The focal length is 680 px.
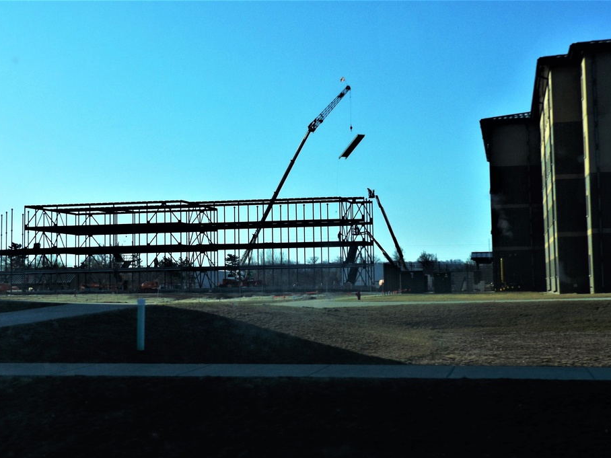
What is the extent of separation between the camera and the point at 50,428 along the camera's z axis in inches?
311

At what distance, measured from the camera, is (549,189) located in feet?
176

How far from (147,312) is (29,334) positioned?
3.87 metres

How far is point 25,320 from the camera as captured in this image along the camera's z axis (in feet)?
59.6

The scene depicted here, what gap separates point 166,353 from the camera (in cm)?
1393

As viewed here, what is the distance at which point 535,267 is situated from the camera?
65041mm

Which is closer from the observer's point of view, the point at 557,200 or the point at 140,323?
the point at 140,323

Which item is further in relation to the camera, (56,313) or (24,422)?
(56,313)

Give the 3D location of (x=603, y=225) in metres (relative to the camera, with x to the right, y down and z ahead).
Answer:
(19.47, -0.22, 44.17)

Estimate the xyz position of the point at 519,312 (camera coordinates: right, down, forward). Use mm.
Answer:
(7986, 3120, 25258)

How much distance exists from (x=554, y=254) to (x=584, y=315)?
2926cm

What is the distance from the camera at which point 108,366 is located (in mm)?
12019

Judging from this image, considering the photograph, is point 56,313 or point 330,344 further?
point 56,313

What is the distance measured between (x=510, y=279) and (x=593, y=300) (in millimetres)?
40120

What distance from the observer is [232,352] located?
14158mm

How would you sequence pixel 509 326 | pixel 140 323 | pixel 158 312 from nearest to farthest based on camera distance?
pixel 140 323, pixel 158 312, pixel 509 326

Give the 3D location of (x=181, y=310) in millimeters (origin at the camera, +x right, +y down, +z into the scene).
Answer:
(-3586, 2352, 19519)

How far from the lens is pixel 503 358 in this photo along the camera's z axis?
13153mm

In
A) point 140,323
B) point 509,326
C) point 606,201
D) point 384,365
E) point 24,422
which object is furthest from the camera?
point 606,201

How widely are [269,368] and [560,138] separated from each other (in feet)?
138

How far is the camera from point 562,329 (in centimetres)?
2095

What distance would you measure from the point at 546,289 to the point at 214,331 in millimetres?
52452

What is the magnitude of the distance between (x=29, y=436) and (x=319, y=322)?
40.2 feet
